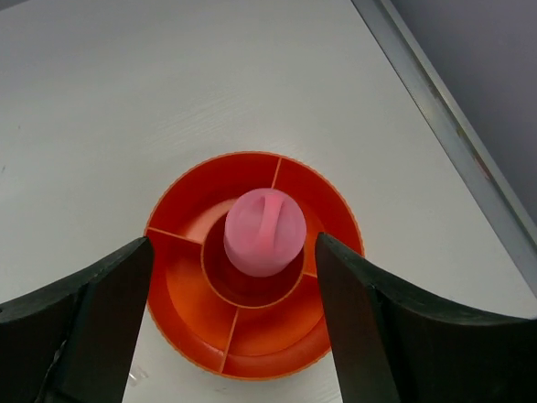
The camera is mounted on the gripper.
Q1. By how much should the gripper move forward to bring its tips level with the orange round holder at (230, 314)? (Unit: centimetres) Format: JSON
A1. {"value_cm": 2.2}

